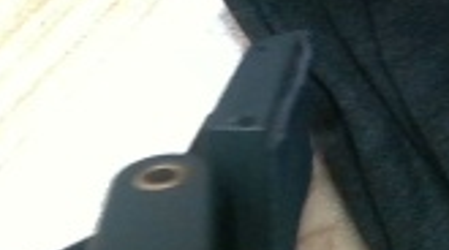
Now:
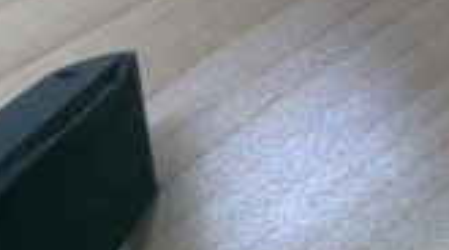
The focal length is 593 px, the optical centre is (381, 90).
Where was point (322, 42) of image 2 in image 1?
out of view
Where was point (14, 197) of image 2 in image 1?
on the gripper
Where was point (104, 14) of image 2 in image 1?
out of view
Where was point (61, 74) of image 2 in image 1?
on the gripper
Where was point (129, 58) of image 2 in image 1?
on the gripper
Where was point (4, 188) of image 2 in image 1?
on the gripper
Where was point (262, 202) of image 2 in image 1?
out of view
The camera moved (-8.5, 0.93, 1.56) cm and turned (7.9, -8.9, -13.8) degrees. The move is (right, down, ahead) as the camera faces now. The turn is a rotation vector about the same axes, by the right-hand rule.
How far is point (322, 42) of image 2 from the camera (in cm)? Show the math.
Match in image 1: out of view, so can't triangulate
Estimated depth ≈ 10.9 cm
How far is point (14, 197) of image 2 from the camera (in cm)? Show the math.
Match in image 1: it moves with the camera, so can't triangulate
Estimated depth ≈ 6.0 cm
